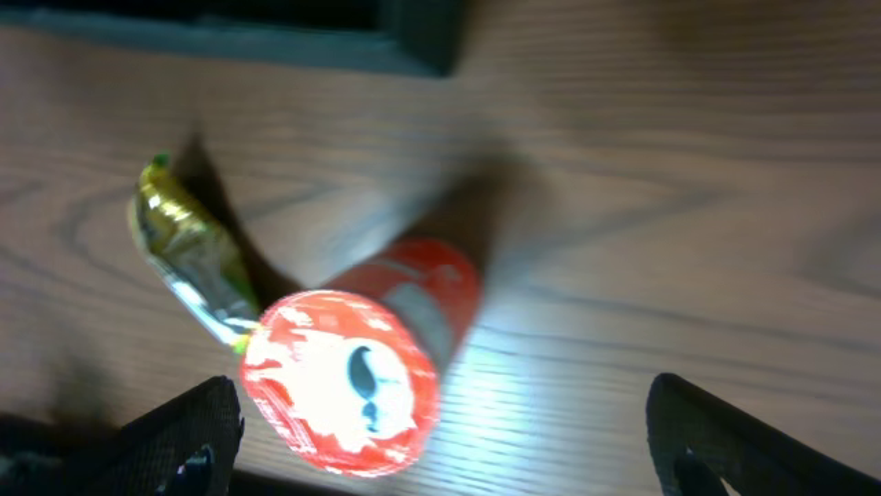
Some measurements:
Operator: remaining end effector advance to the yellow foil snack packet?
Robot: 14.9 centimetres or so.
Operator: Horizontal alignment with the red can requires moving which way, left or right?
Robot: It's left for the red can.
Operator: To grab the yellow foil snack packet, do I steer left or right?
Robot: Left, I think.
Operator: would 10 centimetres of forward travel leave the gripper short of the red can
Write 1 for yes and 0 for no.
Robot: 0
